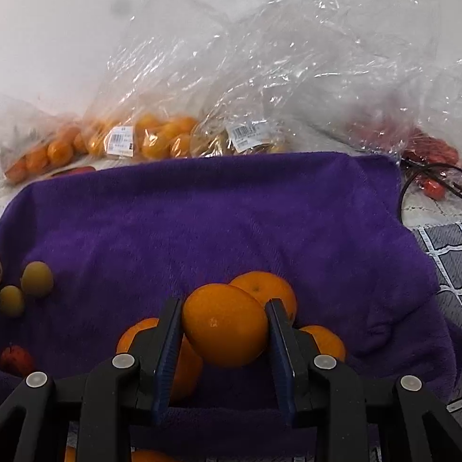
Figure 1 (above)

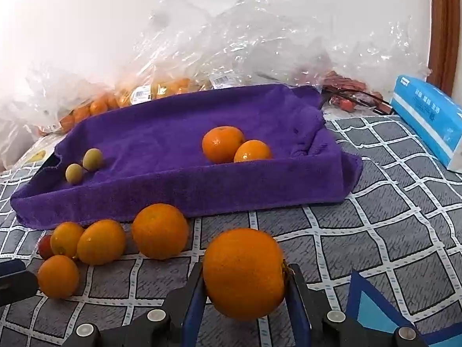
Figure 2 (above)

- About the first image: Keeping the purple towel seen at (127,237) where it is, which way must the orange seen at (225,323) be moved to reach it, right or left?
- Left.
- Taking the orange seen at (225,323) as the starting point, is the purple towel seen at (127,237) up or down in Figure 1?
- Up.
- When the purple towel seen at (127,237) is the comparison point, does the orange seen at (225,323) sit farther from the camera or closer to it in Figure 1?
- Closer.
